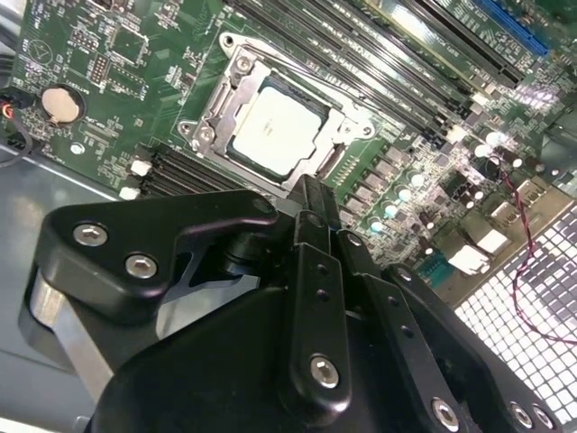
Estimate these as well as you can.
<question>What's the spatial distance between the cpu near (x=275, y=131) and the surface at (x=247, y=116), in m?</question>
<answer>0.018 m</answer>
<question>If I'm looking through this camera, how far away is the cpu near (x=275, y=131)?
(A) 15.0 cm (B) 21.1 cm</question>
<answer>(B) 21.1 cm</answer>
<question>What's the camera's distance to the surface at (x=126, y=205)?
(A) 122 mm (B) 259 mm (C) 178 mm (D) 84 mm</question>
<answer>(D) 84 mm</answer>
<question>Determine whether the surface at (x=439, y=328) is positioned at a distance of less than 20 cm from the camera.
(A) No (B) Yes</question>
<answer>(B) Yes</answer>
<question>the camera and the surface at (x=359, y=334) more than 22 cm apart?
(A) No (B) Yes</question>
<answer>(A) No</answer>
